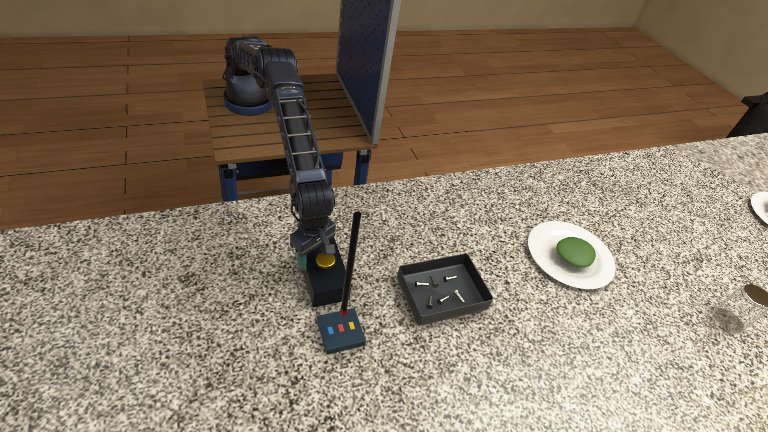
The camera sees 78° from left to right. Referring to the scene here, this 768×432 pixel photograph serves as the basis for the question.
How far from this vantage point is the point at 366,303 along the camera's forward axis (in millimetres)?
1278

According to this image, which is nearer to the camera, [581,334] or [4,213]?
[581,334]

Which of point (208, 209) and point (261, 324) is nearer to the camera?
point (261, 324)

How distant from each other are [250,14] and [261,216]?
3.233 meters

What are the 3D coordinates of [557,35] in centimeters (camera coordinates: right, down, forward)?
(187.4, -195.0, 512.0)

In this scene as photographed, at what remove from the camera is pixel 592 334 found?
131.0 cm

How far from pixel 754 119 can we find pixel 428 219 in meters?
2.906

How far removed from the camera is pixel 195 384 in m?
1.063

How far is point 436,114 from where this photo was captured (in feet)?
12.065

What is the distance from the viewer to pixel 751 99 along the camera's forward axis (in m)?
3.159

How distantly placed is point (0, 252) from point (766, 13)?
5.776m

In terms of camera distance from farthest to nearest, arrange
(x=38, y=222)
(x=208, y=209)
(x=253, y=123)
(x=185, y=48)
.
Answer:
(x=185, y=48)
(x=38, y=222)
(x=253, y=123)
(x=208, y=209)

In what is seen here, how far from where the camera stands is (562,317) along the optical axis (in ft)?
4.384

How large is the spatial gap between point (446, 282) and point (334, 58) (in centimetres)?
318.0

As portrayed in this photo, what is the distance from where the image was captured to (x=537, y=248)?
1495mm

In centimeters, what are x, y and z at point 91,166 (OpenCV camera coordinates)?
(-170.6, -28.9, 276.5)

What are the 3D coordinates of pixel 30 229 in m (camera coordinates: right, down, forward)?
(-0.965, 0.037, 1.294)

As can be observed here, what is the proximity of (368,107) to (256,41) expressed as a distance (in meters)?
0.478

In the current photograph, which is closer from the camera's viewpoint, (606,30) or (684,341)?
(684,341)

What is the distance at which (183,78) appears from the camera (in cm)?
353.9

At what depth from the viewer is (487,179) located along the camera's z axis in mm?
1727

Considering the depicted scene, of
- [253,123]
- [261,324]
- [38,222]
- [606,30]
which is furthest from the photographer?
[606,30]

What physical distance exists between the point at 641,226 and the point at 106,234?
1.710 m
